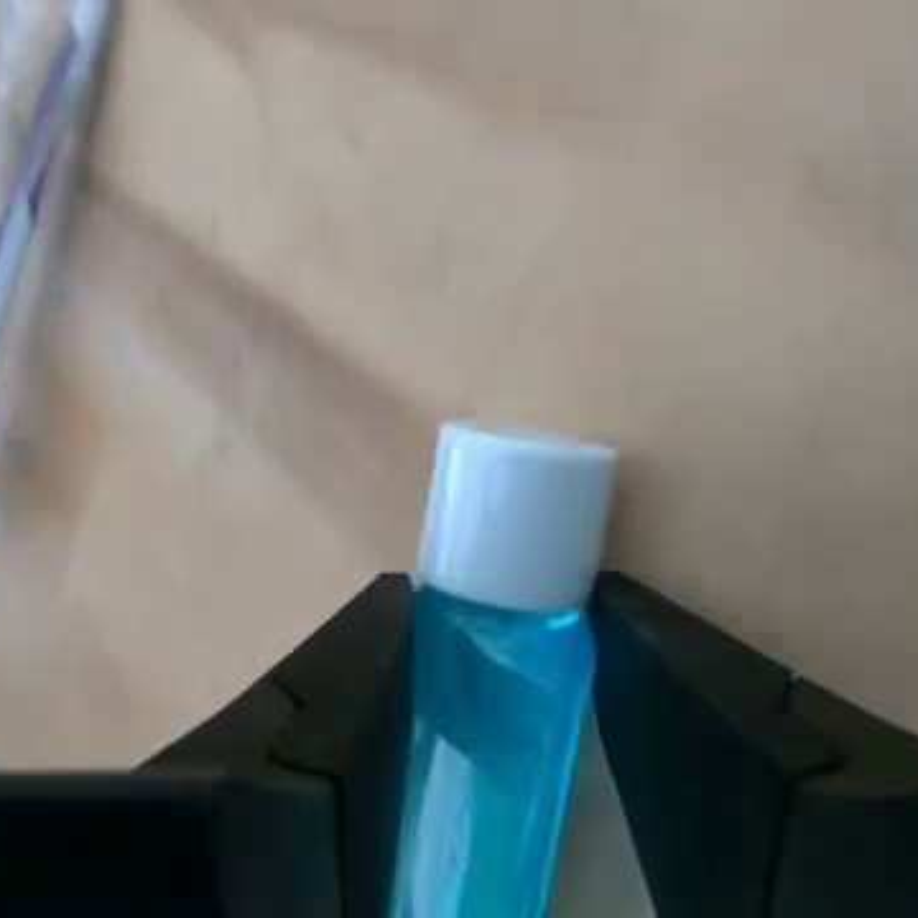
How wide does the white cap at pixel (518,508) measure? Round it.
=> 2 centimetres
What depth would a depth sensor at the camera report for the blue toothpaste tube at pixel (498,692)? Round it.
=> 10 centimetres
